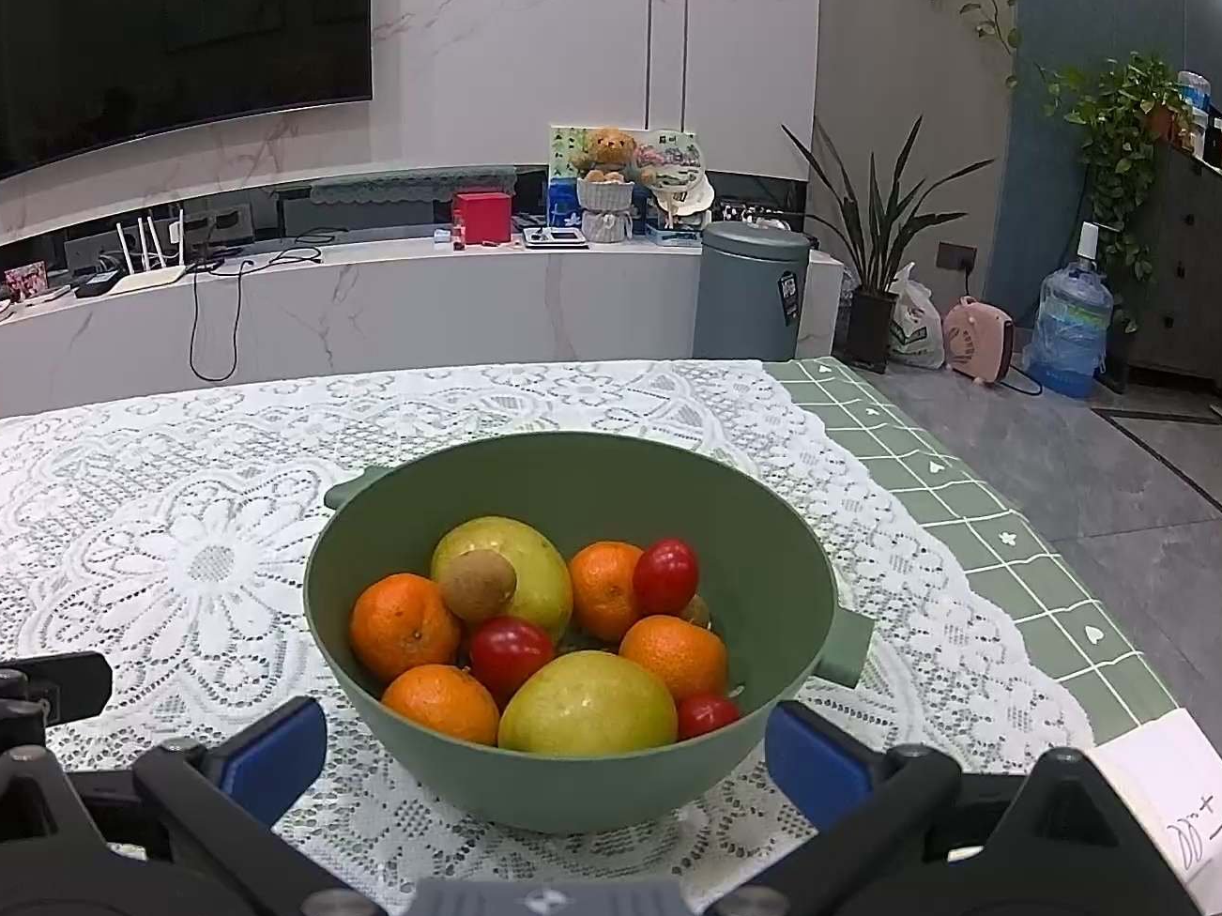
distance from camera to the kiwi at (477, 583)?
263 mm.
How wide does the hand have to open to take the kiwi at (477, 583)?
30 mm.
